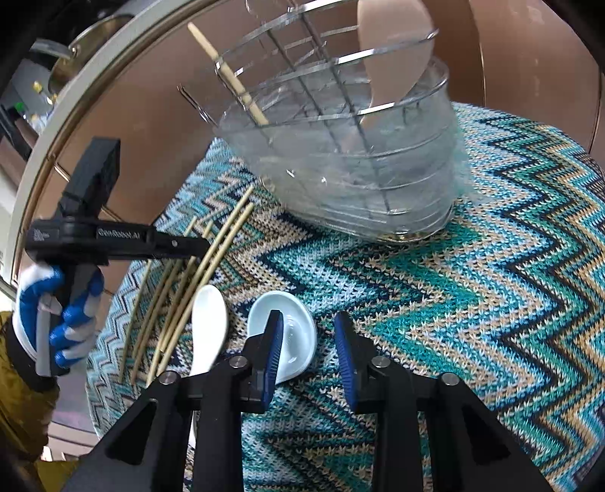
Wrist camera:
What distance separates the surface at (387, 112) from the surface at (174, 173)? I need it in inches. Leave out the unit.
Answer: 18.7
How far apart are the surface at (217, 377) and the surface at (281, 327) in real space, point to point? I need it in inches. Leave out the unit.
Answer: 1.8
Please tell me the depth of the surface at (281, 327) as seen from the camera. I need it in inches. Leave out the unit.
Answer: 4.2
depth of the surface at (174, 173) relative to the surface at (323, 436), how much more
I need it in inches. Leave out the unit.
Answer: 12.1
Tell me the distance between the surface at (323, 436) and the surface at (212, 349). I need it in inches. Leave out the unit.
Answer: 3.8
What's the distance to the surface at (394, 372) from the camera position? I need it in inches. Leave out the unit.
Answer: 2.7
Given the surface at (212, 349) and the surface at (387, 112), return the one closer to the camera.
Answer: surface at (387, 112)
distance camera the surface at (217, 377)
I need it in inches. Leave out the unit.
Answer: 2.5
